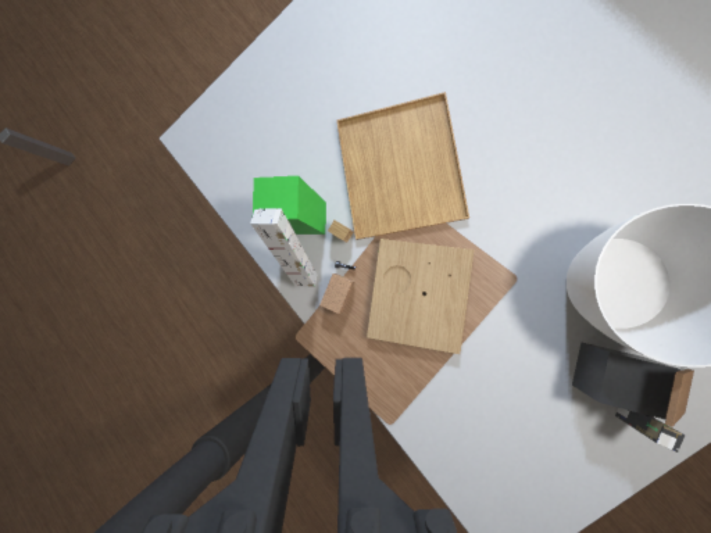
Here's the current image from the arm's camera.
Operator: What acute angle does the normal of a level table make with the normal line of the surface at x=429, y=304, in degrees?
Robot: Around 0 deg
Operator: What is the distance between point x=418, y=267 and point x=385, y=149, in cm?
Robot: Around 24.0cm
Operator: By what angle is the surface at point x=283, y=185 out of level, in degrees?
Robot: Around 0 deg
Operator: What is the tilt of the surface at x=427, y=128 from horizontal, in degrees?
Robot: Around 0 deg
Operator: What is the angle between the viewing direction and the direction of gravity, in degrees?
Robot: Around 10 deg
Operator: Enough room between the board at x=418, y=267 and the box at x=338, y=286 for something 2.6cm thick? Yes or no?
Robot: Yes
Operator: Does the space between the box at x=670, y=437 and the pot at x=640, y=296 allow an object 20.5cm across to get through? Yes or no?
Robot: No
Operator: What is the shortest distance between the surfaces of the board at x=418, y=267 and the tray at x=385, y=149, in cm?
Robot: Around 0.9cm
